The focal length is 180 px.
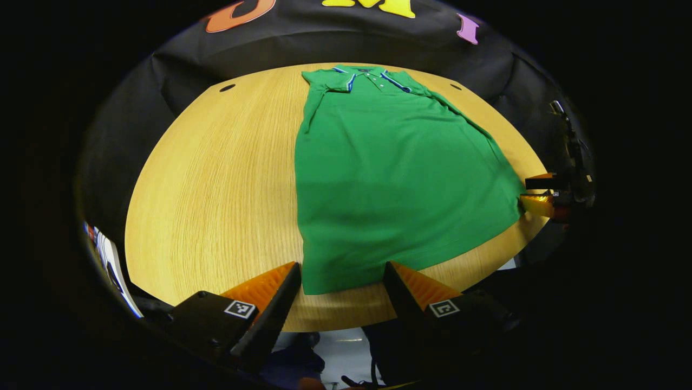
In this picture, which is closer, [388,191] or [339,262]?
[339,262]

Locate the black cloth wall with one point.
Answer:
(335, 43)

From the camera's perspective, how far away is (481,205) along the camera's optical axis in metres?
0.165

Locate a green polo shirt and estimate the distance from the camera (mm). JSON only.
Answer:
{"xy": [389, 179], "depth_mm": 173}

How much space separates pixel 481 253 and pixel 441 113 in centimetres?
28.3

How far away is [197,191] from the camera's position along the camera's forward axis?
15.5 cm

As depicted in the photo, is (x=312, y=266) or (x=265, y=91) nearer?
(x=312, y=266)

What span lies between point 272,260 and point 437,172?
0.204 m

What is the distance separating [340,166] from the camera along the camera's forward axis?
179 millimetres

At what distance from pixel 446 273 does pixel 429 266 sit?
23 millimetres

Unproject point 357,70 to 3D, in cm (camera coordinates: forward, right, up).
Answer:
(37.8, 3.5, 40.9)

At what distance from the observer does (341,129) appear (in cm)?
21.1

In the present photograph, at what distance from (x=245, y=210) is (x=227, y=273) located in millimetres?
73

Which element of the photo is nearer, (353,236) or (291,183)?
(353,236)

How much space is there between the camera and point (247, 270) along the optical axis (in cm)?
12.1

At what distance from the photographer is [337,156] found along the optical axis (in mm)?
186

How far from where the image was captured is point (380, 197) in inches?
6.37

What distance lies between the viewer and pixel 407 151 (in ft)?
0.645

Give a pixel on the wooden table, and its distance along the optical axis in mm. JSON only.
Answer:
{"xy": [215, 190], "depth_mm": 159}

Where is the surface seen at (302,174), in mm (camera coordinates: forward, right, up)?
(173, -45, 24)
